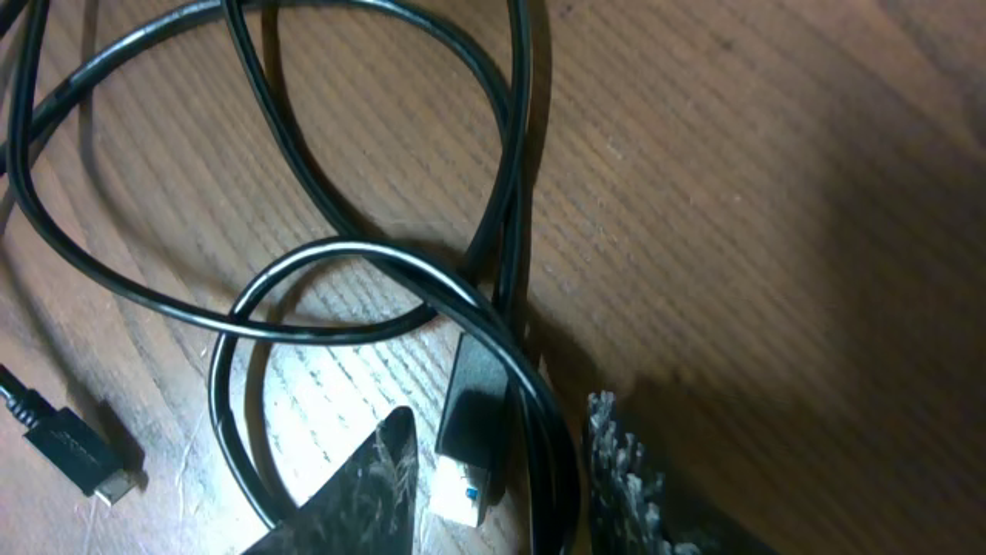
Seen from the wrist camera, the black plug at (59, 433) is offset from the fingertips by 10.4 centimeters to the left.
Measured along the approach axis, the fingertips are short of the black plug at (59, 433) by 2.1 centimeters.
